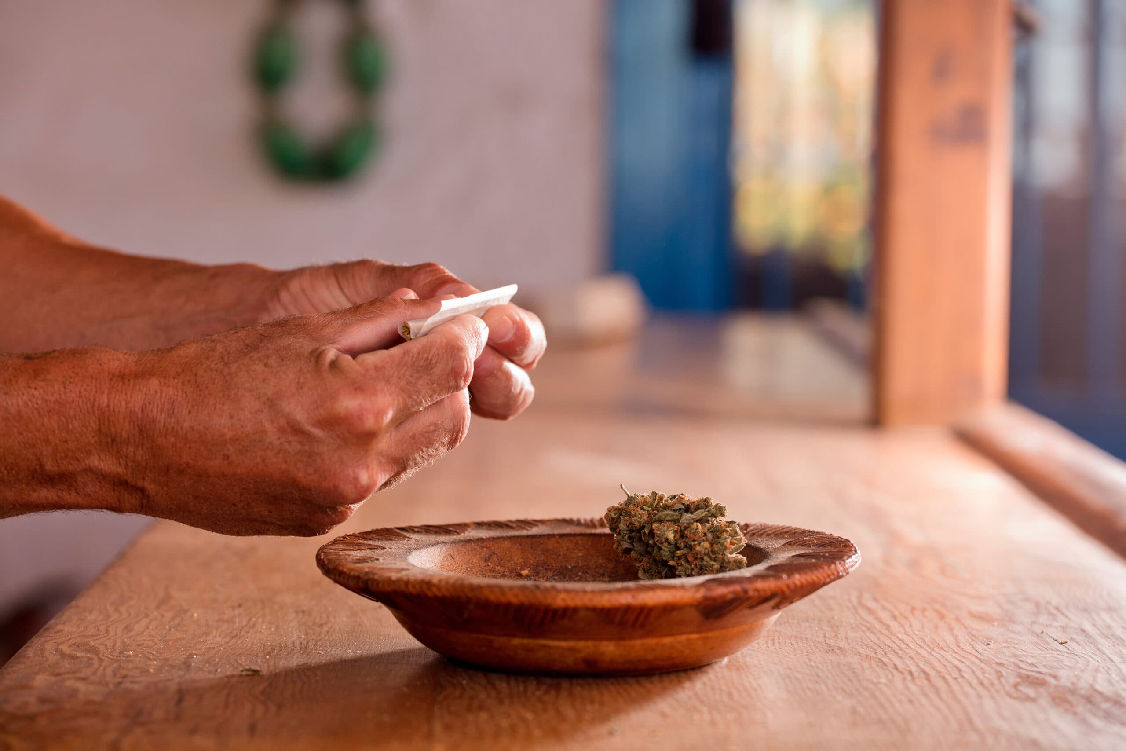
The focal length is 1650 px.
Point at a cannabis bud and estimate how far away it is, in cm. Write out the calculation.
Location: (676, 535)
Edges: (606, 519), (742, 548)
Span in the image = √((742 − 606)² + (548 − 519)²) = 139 px
Physical span ≈ 4.9 cm
Distance = focal length × physical span ÷ span in the image = 1650 × 4.9 ÷ 139 = 58.2 cm
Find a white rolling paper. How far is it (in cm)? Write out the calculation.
Location: (458, 309)
Edges: (400, 332), (516, 287)
Span in the image = √((516 − 400)² + (332 − 287)²) = 124 px
Physical span ≈ 4.7 cm
Distance = focal length × physical span ÷ span in the image = 1650 × 4.7 ÷ 124 = 62.5 cm
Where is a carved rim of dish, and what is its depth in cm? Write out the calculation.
Location: (407, 578)
Edges: (316, 560), (853, 569)
Span in the image = √((853 − 316)² + (569 − 560)²) = 537 px
Physical span ≈ 17.2 cm
Distance = focal length × physical span ÷ span in the image = 1650 × 17.2 ÷ 537 = 52.8 cm
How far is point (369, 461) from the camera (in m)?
0.567
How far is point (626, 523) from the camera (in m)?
0.589
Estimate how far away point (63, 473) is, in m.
0.568
